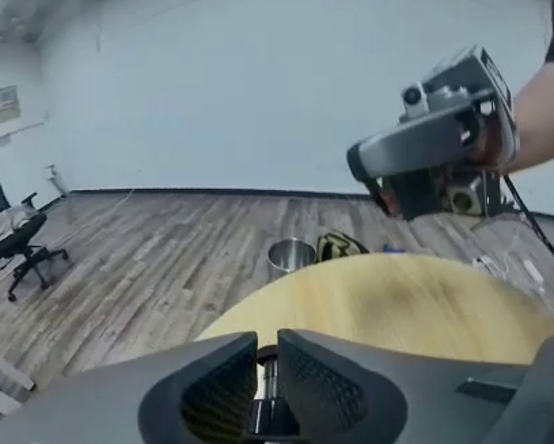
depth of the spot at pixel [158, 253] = 1519 mm
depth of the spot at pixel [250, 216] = 1999 mm
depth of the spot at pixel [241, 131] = 2058 mm
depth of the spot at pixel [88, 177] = 2676 mm
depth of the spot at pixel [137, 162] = 2414 mm
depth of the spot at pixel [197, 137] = 2153 mm
